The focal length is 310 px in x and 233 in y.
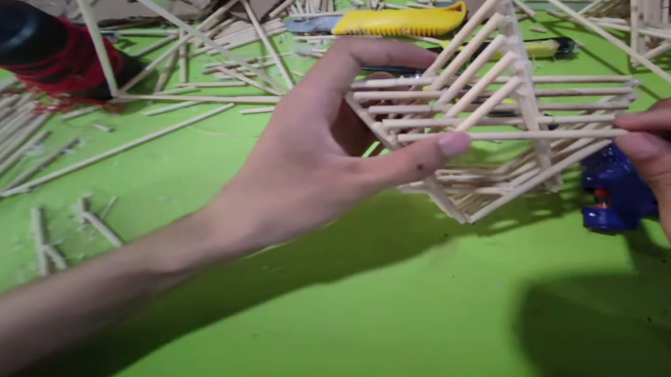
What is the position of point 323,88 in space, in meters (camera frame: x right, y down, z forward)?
(-0.005, -0.053, 0.124)

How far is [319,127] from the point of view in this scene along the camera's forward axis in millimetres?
127

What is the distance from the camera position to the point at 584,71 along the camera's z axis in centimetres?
21.2

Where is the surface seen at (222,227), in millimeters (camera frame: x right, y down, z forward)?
(-41, 18, 139)

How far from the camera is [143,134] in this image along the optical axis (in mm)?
311

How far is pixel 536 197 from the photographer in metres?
0.205

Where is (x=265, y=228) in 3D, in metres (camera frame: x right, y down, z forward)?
(-0.025, 0.019, 0.134)

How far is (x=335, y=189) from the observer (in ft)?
0.404

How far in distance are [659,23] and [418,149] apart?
0.299 meters

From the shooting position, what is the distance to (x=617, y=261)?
7.22 inches

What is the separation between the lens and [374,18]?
25.9 cm

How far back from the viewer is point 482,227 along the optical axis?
21.2 centimetres

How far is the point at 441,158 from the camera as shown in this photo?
11.4 centimetres

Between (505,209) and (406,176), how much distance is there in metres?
0.137
